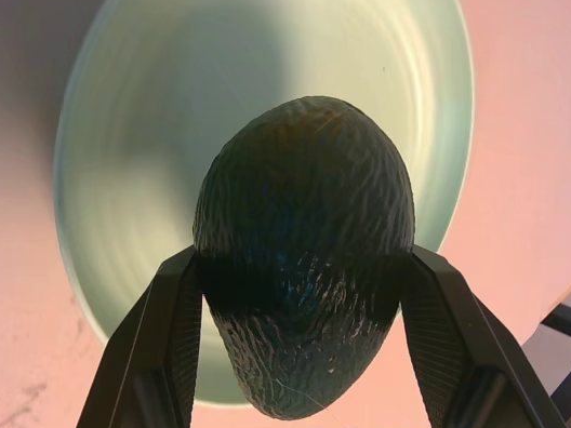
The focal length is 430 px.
Query: distance camera the avocado at column 304, row 253
(in centimeters)
Result: 9.0 cm.
Query: Give an estimate of the distance between the avocado at column 304, row 253 and the point at column 470, row 423. (in centimeters)
Result: 4.7 cm.
Query: Tell me the distance from the viewpoint to the point at column 442, row 397. (in centimeters)
Result: 8.9 cm.
Query: Estimate the camera's range to the point at column 281, row 235. (in centimeters)
Result: 9.0 cm.
Query: What depth does the camera see the point at column 161, row 279 at? (in centimeters)
Result: 9.9 cm.
Query: distance from camera to the point at column 207, row 419? (in centimeters)
Result: 21.3 cm.
